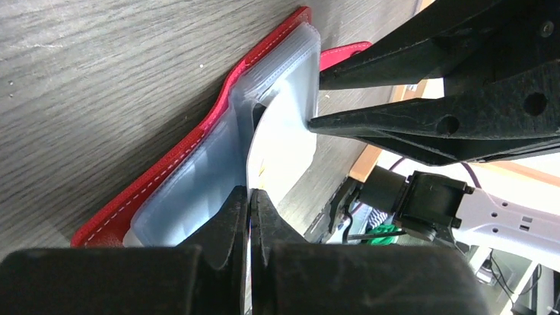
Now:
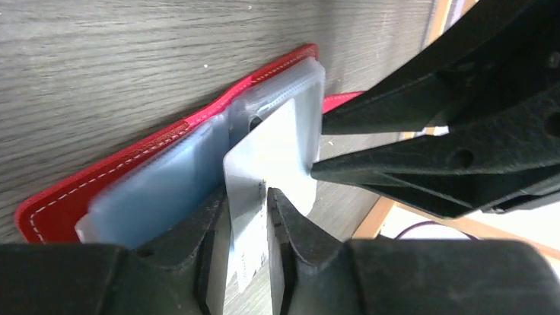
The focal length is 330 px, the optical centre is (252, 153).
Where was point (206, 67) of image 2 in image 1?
[202, 66]
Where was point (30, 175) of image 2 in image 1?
[62, 202]
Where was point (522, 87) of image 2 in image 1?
[509, 65]
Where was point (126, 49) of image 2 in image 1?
[126, 75]
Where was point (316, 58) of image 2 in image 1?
[309, 21]
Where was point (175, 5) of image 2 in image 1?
[166, 20]
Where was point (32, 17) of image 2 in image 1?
[39, 76]
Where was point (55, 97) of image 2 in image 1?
[71, 136]
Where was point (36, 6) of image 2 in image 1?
[41, 65]
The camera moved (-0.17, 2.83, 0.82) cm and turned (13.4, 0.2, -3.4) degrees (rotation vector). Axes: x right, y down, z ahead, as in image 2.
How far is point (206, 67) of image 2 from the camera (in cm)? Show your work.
Match in image 1: (202, 66)
Lens distortion: small
Without the rotation = (202, 66) rotated by (-13.4, -0.2, 3.4) degrees = (205, 142)
Parallax in y = 142 − 67 = 75 px
Pixels from centre = 142 − 153 = -11 px
Depth = (focal length × move down − pixels from centre × move ahead) ÷ parallax = (330 × 2.83 − (-11) × 0.82) ÷ 75 = (933.9 − (-9.02)) ÷ 75 = 942.92 ÷ 75 = 12.6 cm
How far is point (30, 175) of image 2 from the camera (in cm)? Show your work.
Match in image 1: (62, 202)
Lens distortion: small
Without the rotation = (62, 202) rotated by (-13.4, -0.2, 3.4) degrees = (44, 273)
Parallax in y = 273 − 175 = 98 px
Pixels from centre = 273 − 153 = 120 px
Depth = (focal length × move down − pixels from centre × move ahead) ÷ parallax = (330 × 2.83 − 120 × 0.82) ÷ 98 = (933.9 − 98.4) ÷ 98 = 835.5 ÷ 98 = 8.5 cm
